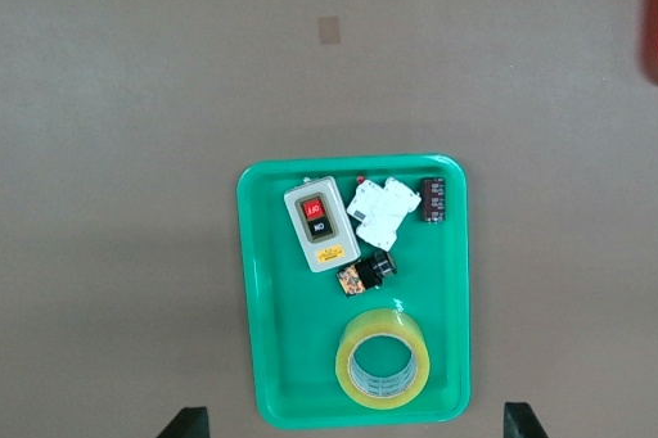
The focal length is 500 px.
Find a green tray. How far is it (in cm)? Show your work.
Location: (300, 311)
Endpoints: (350, 157), (362, 424)
Apparent size = √((362 - 350)² + (424 - 157)²) = 267 px
Actual size ≈ 33.0 cm
Distance = focal length × actual size / apparent size = 500 × 33.0 / 267 = 61.8 cm
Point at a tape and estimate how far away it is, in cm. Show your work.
Location: (370, 391)
Endpoints: (382, 308), (382, 409)
Apparent size = 409 - 308 = 101 px
Actual size ≈ 11.9 cm
Distance = focal length × actual size / apparent size = 500 × 11.9 / 101 = 58.9 cm
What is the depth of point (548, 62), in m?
0.577
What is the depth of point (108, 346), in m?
0.623
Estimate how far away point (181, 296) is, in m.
0.614
